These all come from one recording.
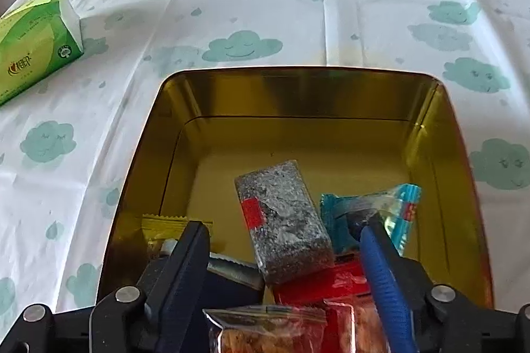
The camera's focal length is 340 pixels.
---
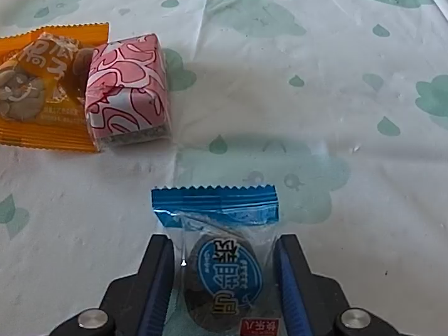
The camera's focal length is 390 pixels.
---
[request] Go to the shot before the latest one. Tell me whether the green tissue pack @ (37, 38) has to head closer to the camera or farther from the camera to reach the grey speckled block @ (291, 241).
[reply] closer
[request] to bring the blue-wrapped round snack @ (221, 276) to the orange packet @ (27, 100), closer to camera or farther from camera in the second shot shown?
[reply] farther
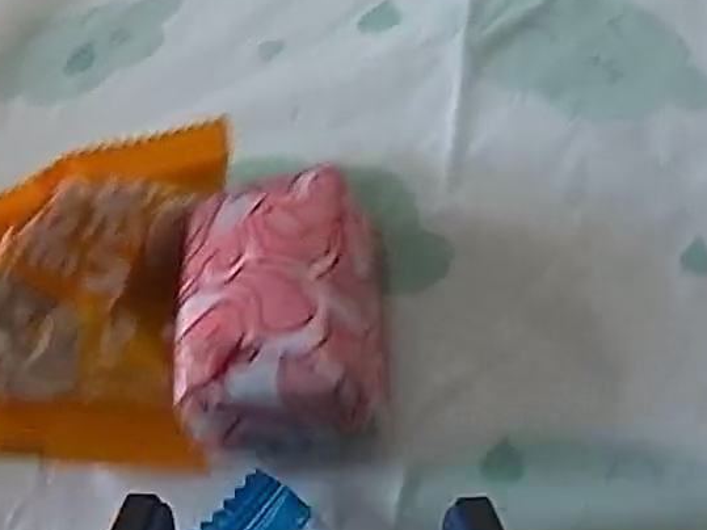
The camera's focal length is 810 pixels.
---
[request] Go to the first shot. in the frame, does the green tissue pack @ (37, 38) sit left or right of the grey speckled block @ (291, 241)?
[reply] left
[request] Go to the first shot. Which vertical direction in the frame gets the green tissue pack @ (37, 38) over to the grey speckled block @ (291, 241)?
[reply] down
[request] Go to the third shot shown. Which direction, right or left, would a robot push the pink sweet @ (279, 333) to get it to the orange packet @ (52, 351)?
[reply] left
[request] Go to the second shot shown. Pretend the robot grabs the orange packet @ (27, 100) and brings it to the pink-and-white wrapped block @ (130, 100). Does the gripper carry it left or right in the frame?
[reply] right
